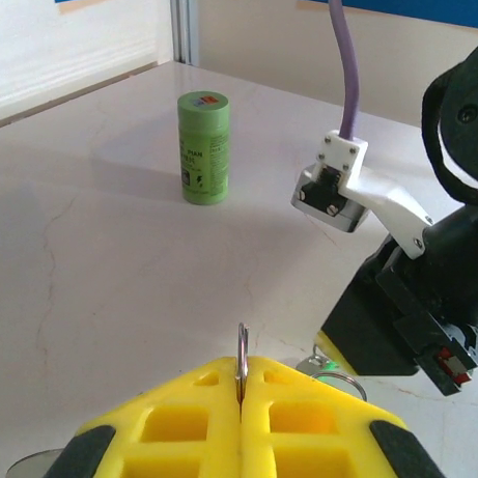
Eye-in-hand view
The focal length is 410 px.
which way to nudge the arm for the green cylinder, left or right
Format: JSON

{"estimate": "left"}

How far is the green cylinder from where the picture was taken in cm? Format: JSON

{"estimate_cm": 37.6}

